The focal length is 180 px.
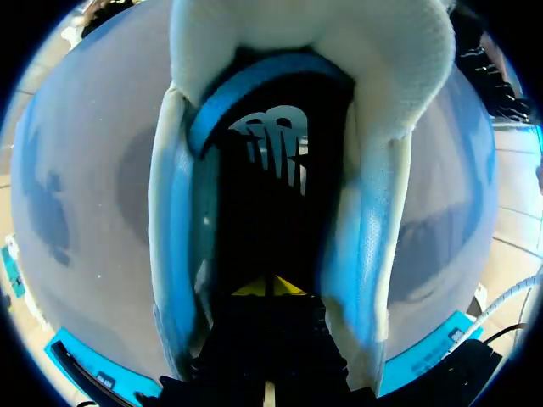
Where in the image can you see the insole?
(272, 153)

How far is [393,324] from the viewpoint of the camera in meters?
0.169

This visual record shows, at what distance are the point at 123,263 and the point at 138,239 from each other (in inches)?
1.49

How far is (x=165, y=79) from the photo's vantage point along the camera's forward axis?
103 mm

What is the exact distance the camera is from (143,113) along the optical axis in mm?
105

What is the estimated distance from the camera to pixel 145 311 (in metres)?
0.131

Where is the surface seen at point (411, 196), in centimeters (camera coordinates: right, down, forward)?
(14.2, -1.1, 14.0)

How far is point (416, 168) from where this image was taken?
0.449 ft

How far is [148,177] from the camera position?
0.376ft

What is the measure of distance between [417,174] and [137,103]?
27.3cm

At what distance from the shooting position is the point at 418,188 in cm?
14.0

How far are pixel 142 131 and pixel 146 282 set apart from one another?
0.132m

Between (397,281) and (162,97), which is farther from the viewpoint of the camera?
(397,281)

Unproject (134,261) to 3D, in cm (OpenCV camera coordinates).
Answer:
(-12.2, 4.9, 12.3)

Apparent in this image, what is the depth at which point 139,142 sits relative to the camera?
0.109m

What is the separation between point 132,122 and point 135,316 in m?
0.200

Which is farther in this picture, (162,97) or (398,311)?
(398,311)
